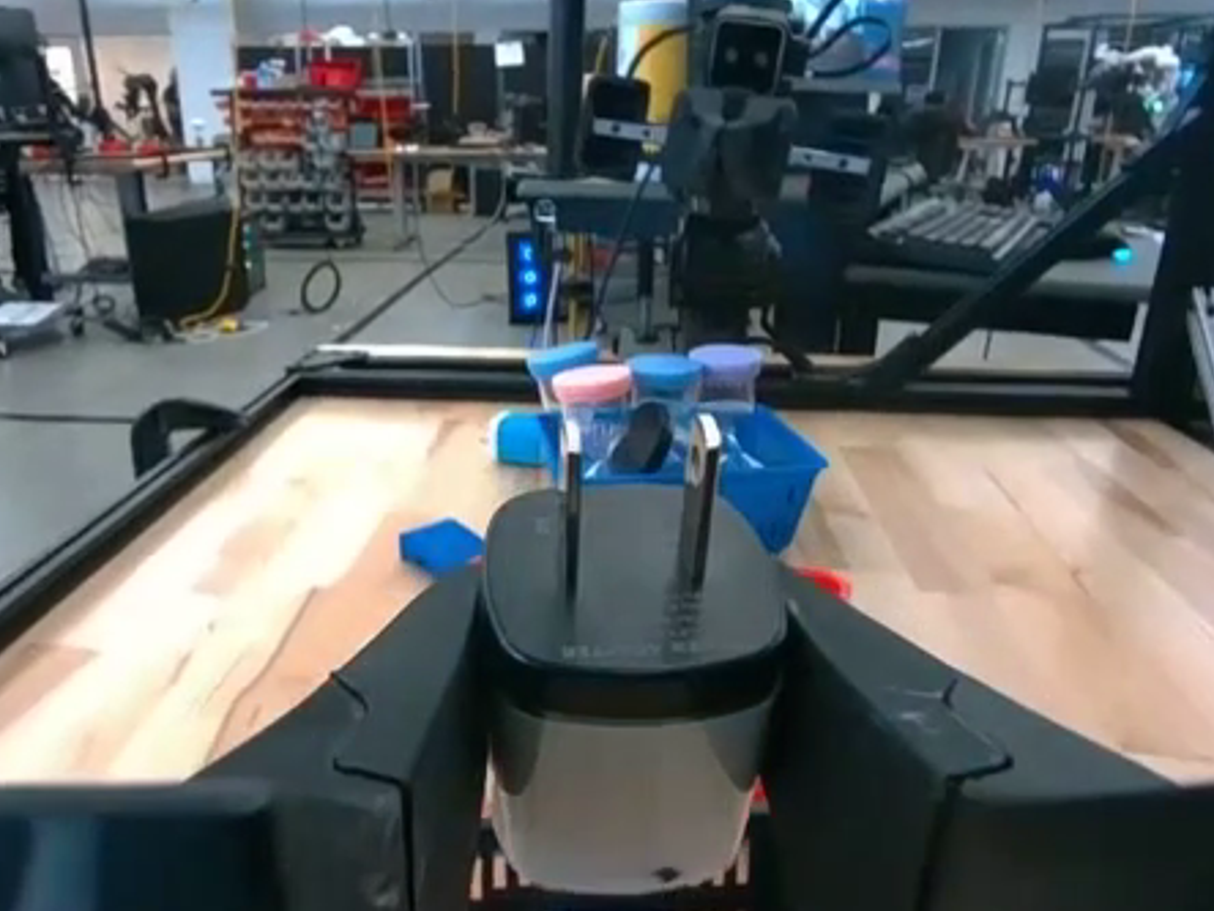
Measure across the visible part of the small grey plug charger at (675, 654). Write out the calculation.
Actual size ≈ 2.7 cm
Opposite edges: (493, 663), (780, 650)
Size in the image = √((780 − 493)² + (663 − 650)²) = 287 px
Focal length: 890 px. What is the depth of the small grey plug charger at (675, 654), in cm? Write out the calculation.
Distance from the camera = focal length × actual size / size in the image = 890 × 2.7 / 287 = 8.4 cm
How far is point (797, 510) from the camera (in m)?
0.495
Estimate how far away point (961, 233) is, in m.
1.026
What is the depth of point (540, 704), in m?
0.081
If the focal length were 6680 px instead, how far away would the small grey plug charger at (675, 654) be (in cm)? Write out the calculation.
Distance from the camera = focal length × actual size / size in the image = 6680 × 2.7 / 287 = 62.8 cm
